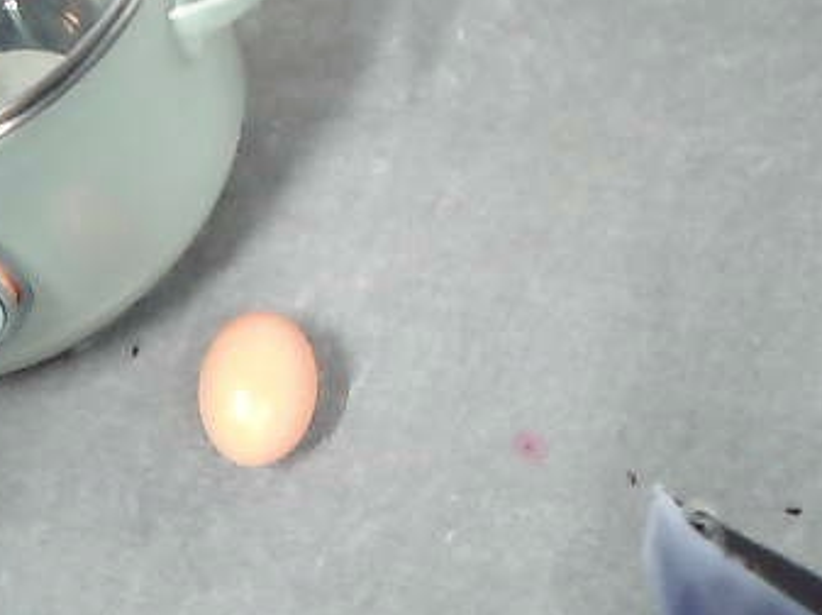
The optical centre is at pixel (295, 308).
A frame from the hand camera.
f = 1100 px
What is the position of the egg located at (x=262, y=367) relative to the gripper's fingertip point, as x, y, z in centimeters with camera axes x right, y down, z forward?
[-1.2, -0.5, 25.6]
